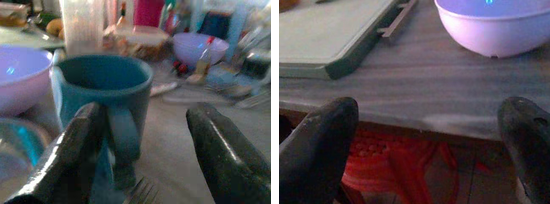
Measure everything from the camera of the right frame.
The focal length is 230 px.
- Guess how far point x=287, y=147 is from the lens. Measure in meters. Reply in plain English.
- Point x=287, y=147 has a depth from the camera of 0.063 m.
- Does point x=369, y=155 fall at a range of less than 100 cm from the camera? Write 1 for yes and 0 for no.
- 1
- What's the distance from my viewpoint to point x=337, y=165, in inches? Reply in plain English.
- Point x=337, y=165 sits 3.1 in from the camera.
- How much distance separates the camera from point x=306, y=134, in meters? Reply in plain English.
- Seen from the camera, point x=306, y=134 lies at a depth of 0.066 m.
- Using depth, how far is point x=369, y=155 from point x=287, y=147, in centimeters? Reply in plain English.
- The actual distance between point x=369, y=155 and point x=287, y=147 is close to 43.7 cm.
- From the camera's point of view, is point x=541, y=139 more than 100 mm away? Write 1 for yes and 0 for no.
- 0
